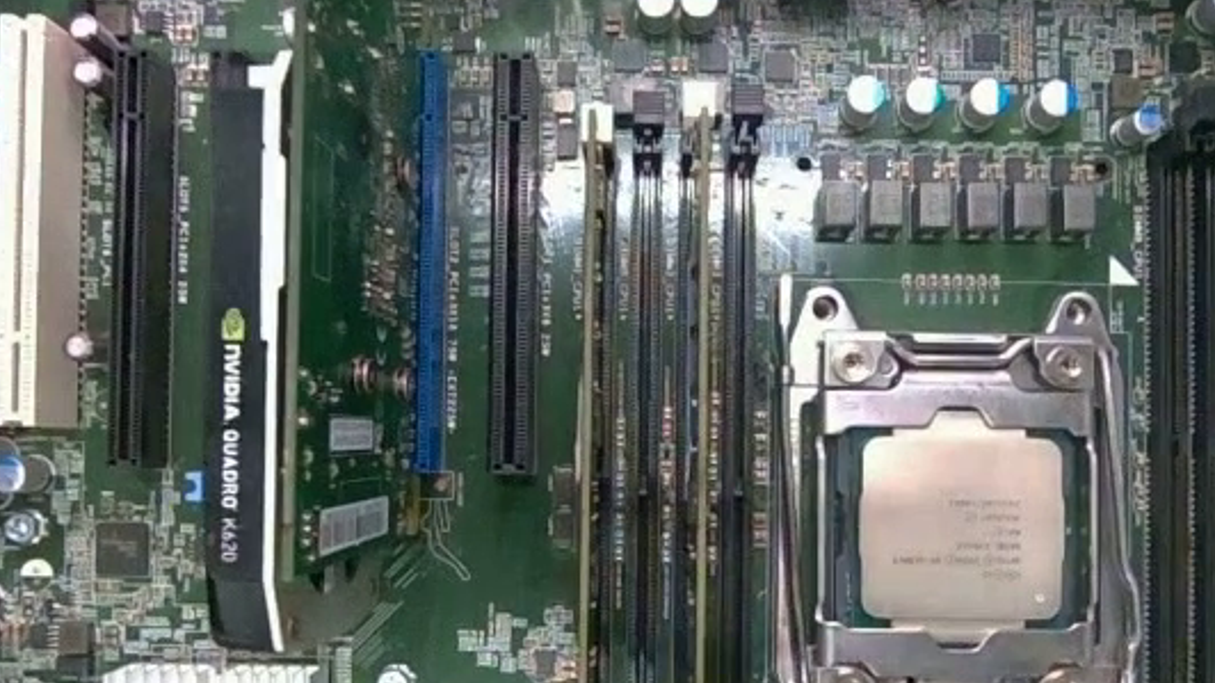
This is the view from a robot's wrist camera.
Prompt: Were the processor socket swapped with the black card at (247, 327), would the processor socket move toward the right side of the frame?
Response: no

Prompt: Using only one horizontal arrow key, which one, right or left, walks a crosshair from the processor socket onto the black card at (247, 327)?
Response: left

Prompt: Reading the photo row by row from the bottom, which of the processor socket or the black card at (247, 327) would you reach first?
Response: the processor socket

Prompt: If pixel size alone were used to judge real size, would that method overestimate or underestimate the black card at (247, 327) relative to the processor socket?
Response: overestimate

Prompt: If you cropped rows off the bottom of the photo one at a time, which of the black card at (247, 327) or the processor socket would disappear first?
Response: the processor socket

